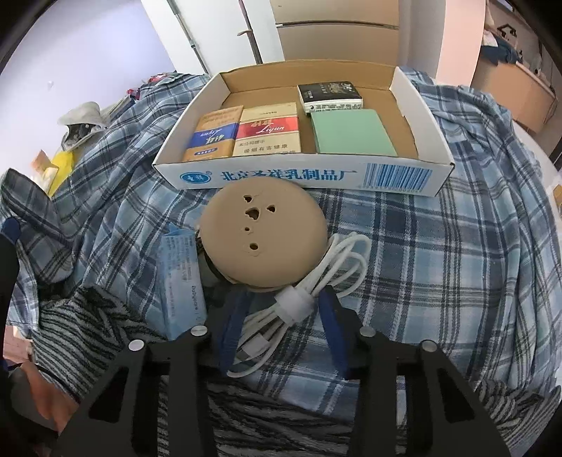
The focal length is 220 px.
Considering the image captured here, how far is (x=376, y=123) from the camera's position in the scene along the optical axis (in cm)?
17.6

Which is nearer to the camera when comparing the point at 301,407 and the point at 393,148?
the point at 301,407

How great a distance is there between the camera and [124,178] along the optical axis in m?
0.20

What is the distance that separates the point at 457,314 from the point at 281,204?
0.15 metres

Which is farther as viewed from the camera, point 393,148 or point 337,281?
point 393,148

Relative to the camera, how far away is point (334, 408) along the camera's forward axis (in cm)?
9.7

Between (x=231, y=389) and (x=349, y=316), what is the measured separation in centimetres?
8.7

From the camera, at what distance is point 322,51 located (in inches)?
26.65

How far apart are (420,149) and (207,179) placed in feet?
0.63

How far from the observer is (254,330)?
114 millimetres

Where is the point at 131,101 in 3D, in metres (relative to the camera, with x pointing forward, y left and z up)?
(0.351, 0.357, 0.321)

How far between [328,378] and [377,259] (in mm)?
84

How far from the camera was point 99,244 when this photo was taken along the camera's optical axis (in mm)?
184

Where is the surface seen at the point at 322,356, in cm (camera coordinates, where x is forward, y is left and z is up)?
(11.6, -2.6, -7.5)

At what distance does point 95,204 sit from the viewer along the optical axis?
19.7 cm

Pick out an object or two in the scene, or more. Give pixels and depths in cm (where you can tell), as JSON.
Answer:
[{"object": "round tan disc", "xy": [263, 232], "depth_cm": 12.9}, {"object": "open cardboard box", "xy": [298, 176], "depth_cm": 15.0}, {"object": "striped grey cloth", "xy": [105, 316], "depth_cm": 12.7}, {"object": "blue tissue pack", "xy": [179, 281], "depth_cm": 10.8}, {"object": "blue plaid shirt", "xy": [456, 246], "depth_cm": 12.6}, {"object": "coiled white cable", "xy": [327, 274]}]

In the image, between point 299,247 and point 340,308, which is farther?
point 299,247

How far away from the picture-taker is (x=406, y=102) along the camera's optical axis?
173mm
